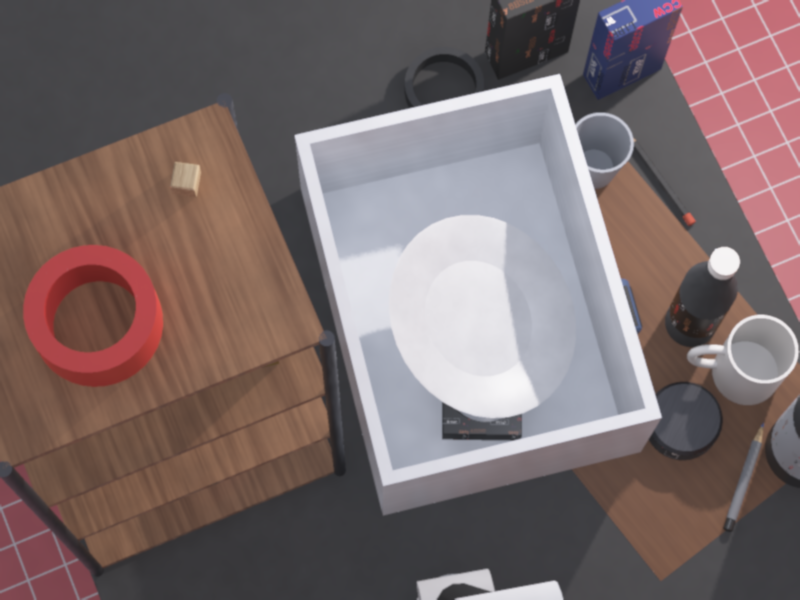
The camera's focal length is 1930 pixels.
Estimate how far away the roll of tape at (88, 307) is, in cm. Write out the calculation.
Real span ≈ 11.8 cm
Edge pixels: (66, 250), (118, 381)
Span in pixels = sqrt((118 - 66)^2 + (381 - 250)^2) = 141 px
Depth = focal length * real span / span in pixels = 1930 * 11.8 / 141 = 161.5 cm
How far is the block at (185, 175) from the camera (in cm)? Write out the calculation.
Real span ≈ 2.8 cm
Edge pixels: (182, 195), (188, 164)
Span in pixels = sqrt((188 - 182)^2 + (195 - 164)^2) = 32 px
Depth = focal length * real span / span in pixels = 1930 * 2.8 / 32 = 168.9 cm
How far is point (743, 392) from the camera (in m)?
2.15
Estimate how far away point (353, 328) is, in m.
2.04
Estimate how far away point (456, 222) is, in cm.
212.3
